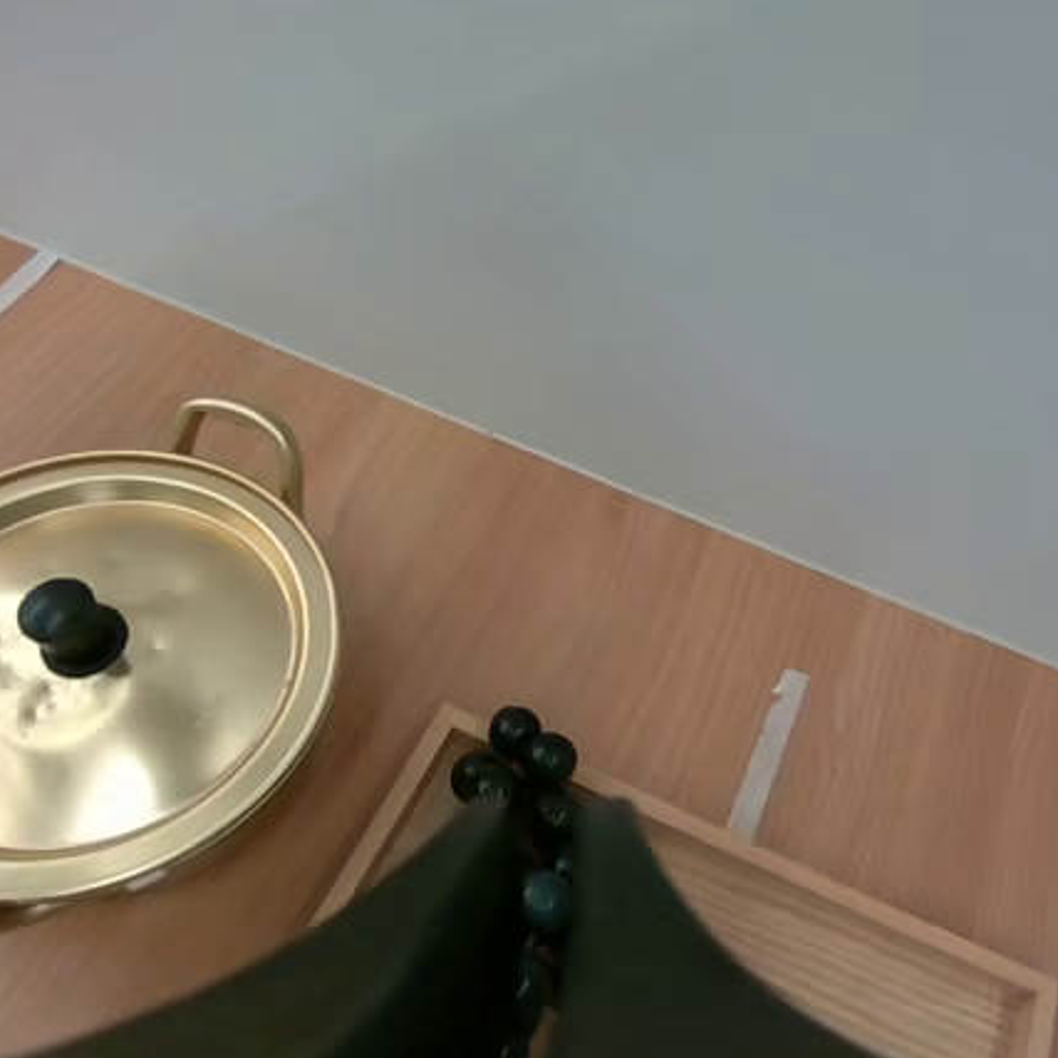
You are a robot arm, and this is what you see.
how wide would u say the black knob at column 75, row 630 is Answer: I'd estimate 3.3 cm.
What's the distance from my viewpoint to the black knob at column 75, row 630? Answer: Roughly 30.3 cm from the viewpoint.
